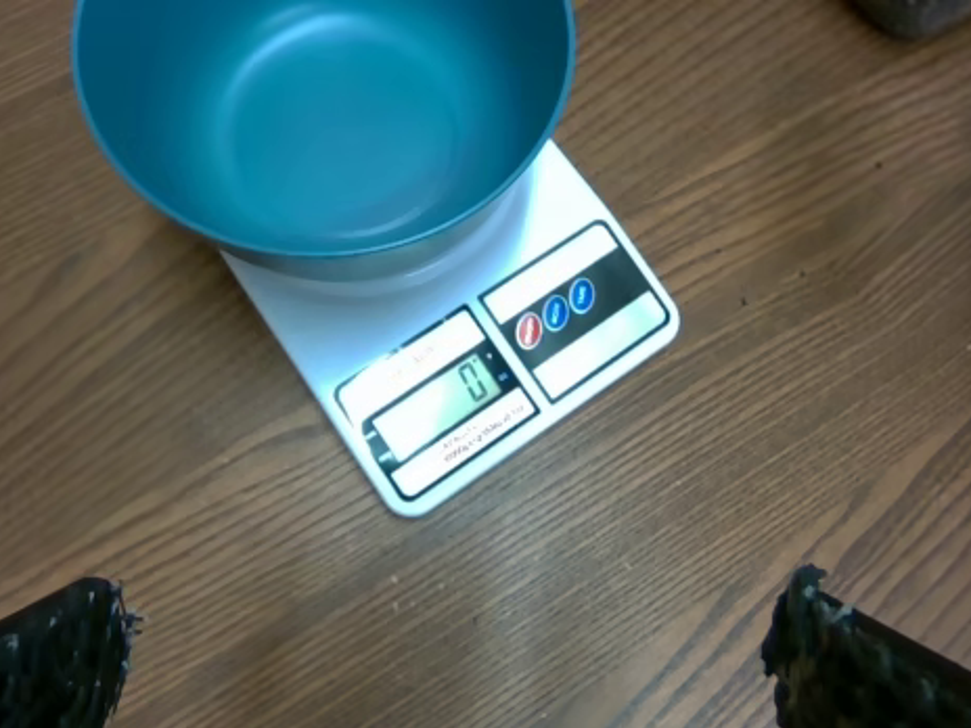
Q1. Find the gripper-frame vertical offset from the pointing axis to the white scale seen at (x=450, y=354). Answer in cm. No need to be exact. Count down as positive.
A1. 4

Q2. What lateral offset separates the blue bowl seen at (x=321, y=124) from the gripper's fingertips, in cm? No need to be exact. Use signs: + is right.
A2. -6

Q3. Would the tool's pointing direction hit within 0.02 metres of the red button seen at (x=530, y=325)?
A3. Nope

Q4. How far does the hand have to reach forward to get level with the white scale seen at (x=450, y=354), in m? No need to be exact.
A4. 0.19

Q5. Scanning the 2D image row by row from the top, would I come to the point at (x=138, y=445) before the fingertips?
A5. Yep

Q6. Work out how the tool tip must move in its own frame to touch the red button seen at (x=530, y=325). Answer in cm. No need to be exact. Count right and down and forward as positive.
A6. (3, 4, 20)

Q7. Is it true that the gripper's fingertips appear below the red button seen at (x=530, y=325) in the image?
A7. Yep

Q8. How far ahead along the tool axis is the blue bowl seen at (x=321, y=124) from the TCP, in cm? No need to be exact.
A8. 23

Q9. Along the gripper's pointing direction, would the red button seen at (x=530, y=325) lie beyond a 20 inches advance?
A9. Nope

